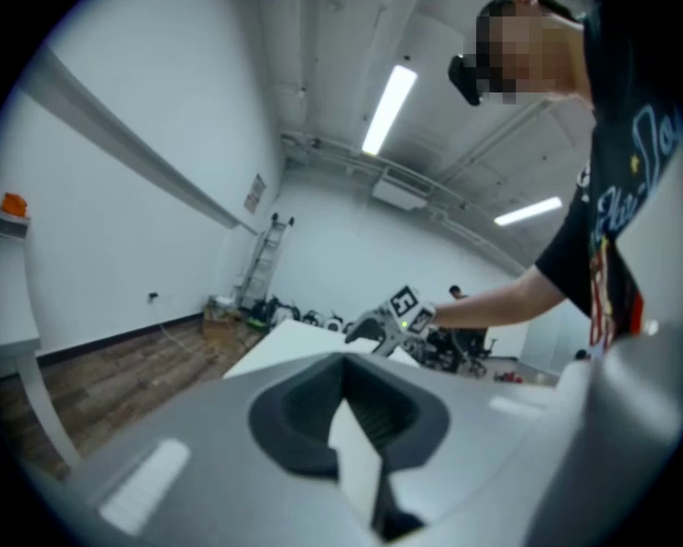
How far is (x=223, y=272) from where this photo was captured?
2191mm

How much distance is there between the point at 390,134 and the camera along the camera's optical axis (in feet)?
6.866

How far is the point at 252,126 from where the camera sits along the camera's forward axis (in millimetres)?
1440

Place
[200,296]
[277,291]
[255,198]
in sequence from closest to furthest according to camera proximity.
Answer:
1. [200,296]
2. [255,198]
3. [277,291]

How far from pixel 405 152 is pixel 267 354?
331.3 centimetres

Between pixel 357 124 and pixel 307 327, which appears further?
pixel 357 124

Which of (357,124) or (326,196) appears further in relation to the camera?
(326,196)

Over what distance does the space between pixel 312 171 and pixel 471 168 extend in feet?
10.093

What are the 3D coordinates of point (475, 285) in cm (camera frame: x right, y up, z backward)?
(341.4, -32.4, -354.2)

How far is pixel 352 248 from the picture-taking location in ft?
10.259

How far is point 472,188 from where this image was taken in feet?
8.805

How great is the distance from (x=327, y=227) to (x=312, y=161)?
1.461 meters

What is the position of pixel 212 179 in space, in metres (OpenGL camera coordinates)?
(-1.300, 0.937, -1.287)

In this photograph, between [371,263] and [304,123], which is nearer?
[304,123]

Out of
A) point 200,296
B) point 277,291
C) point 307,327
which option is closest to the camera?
point 307,327

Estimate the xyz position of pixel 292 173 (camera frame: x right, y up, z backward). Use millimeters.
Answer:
(-1016, 2048, -3006)

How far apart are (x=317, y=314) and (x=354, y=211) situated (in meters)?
2.098

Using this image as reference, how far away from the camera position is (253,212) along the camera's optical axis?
238.7 centimetres

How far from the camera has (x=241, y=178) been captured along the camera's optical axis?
175.4 centimetres

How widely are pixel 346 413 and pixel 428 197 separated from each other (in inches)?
134.94

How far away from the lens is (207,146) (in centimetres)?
101.7

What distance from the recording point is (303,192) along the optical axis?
3032 millimetres

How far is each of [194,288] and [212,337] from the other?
2.061 ft
